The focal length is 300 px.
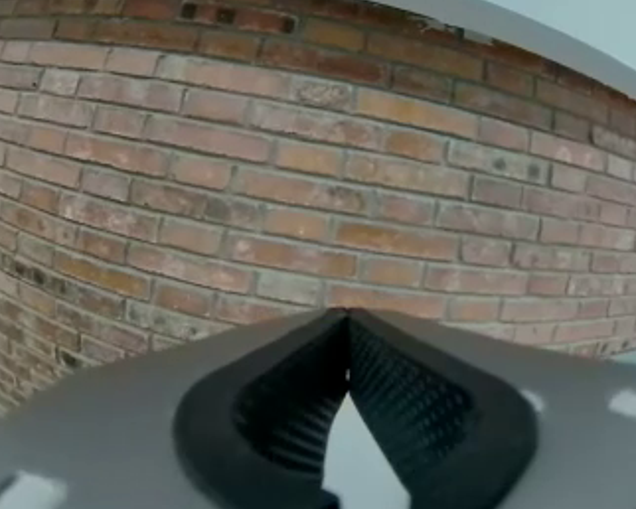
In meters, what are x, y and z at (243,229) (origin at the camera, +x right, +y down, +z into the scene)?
(-0.125, -0.039, 0.502)

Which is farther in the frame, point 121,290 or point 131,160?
point 121,290

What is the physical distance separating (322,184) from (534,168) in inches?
16.36

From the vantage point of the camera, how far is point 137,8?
0.389 meters

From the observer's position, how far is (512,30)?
0.325 meters

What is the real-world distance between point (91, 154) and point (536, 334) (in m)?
0.962

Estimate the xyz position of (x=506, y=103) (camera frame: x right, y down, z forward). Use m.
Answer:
(0.356, -0.267, 0.440)

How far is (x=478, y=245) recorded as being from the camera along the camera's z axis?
51.4 centimetres

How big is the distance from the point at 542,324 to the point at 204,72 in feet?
2.767

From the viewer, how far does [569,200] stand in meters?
0.494

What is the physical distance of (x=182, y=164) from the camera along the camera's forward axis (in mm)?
470

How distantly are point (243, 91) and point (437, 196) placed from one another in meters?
0.382

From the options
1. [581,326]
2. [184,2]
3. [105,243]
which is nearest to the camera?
[184,2]

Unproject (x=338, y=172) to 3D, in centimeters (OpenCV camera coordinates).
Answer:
(3.3, -13.3, 47.5)

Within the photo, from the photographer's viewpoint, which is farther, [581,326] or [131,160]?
[581,326]

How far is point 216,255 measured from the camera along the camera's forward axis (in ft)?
1.679

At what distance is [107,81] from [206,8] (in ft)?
0.748

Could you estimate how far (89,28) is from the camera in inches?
15.62

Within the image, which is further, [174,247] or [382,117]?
[174,247]

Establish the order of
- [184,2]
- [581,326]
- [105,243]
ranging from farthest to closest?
[581,326]
[105,243]
[184,2]

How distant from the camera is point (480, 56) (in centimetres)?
41.4

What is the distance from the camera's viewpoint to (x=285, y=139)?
46.2 centimetres

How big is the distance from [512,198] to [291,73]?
0.470 metres
